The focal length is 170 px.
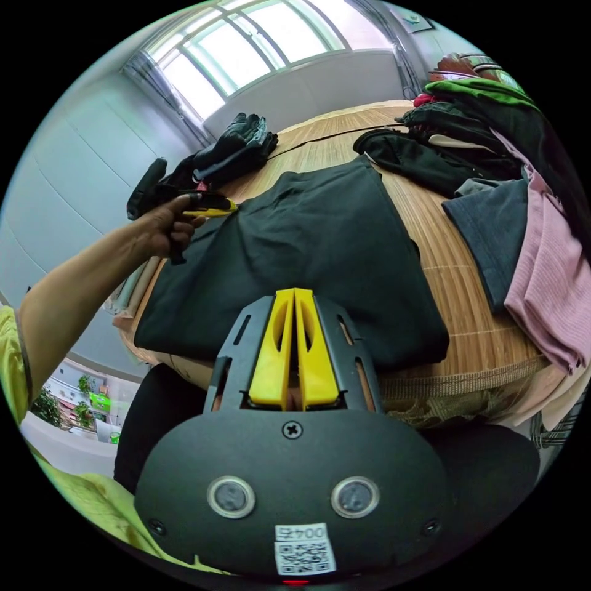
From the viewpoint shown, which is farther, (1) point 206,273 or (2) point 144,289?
(2) point 144,289

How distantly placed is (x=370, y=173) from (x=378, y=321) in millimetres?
258

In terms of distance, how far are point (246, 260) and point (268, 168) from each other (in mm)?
512

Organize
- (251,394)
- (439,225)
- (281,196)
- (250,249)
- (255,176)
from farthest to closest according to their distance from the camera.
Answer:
(255,176) > (281,196) > (250,249) > (439,225) > (251,394)

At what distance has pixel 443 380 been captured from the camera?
0.333 feet

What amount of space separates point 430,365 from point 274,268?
20.3 centimetres

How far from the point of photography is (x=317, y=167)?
36.8cm

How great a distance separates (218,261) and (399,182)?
0.356m

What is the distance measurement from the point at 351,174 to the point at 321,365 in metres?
0.319

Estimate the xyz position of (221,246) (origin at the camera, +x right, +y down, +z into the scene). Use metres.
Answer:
(-0.150, -0.108, 0.310)

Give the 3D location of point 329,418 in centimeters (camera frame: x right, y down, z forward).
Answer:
(1.0, 3.8, 4.7)

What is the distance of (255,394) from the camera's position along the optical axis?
6.1 centimetres

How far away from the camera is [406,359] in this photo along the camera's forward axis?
113 millimetres

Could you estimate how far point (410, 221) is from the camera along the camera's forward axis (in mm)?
184

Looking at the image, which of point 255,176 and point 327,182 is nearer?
point 327,182

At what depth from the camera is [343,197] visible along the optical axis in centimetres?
22.7

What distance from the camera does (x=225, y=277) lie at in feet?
0.840

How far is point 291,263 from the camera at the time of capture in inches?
8.39

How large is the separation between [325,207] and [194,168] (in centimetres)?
82.0

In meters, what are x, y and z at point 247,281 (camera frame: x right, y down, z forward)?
(-0.069, -0.029, 0.230)

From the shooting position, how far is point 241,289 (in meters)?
0.227

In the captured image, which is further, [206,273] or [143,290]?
[143,290]

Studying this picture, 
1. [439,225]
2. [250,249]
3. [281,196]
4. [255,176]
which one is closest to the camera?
[439,225]
